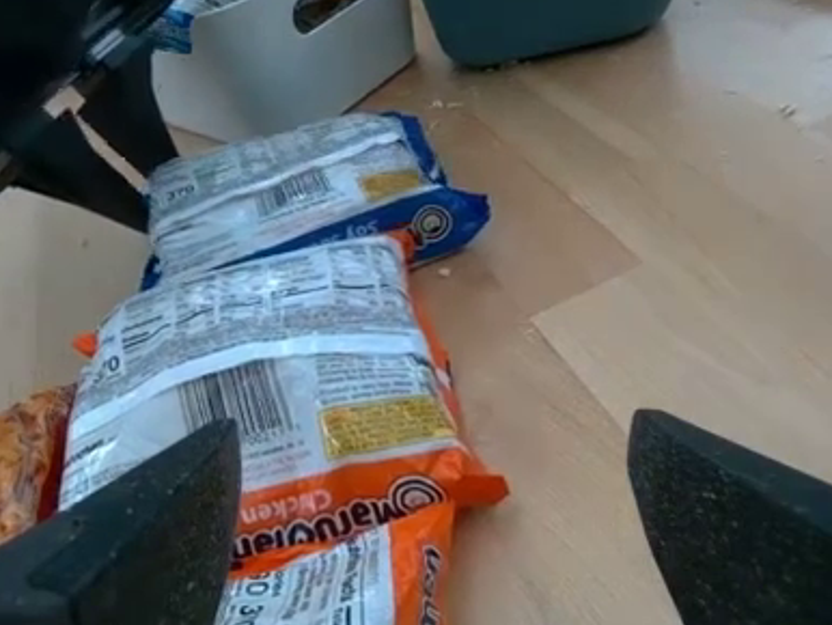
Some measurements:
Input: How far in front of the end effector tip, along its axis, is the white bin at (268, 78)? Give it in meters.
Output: Approx. 0.284 metres
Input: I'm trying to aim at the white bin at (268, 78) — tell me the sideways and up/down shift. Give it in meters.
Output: 0.061 metres to the left; 0.059 metres up
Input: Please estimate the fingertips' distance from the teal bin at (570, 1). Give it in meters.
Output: Approx. 0.327 metres
